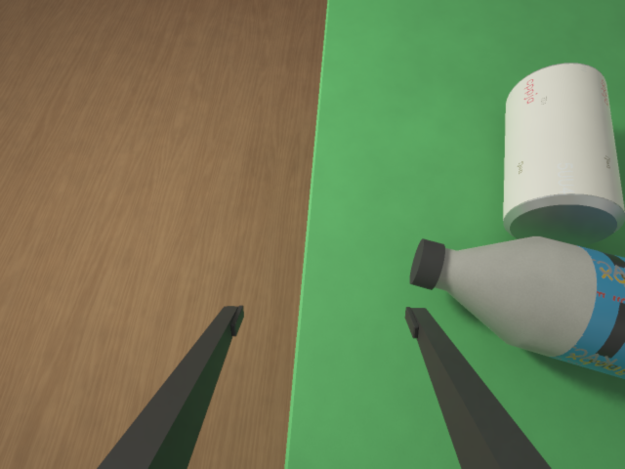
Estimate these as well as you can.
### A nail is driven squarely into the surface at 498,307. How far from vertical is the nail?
60 deg.

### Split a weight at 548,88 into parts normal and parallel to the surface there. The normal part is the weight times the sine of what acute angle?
55 deg.

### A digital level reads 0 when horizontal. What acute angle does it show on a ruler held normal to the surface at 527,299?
49 deg.

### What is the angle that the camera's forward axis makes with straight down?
26 deg.

